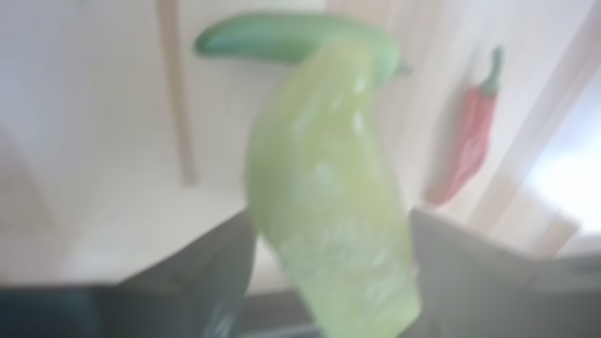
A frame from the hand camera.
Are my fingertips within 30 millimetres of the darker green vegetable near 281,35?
no
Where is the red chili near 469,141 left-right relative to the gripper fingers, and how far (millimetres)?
right: 48 millimetres
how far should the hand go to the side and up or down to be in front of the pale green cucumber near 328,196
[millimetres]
left: 5 millimetres, then up: 26 millimetres
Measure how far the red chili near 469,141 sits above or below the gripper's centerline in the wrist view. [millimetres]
up: 27 millimetres
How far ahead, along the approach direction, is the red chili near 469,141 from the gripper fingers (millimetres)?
9 millimetres
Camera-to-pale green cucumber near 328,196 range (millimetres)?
70 millimetres
